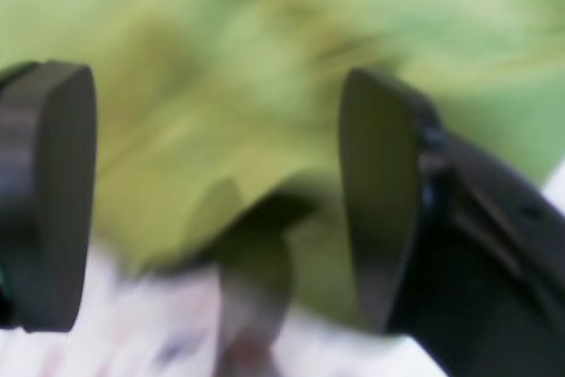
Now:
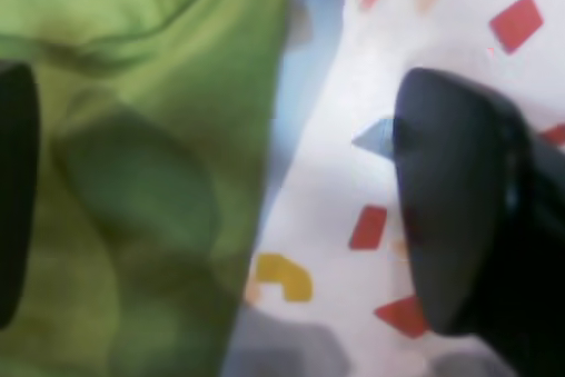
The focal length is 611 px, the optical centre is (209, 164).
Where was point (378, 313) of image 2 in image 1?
out of view
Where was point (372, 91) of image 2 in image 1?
out of view
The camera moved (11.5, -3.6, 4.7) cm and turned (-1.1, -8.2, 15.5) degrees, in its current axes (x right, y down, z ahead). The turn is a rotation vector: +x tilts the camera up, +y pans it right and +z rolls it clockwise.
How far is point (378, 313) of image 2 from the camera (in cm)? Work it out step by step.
In image 1: out of view, so can't triangulate
Depth ≈ 11.6 cm
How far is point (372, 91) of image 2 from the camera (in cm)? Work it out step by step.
In image 1: out of view, so can't triangulate
Depth ≈ 11.5 cm
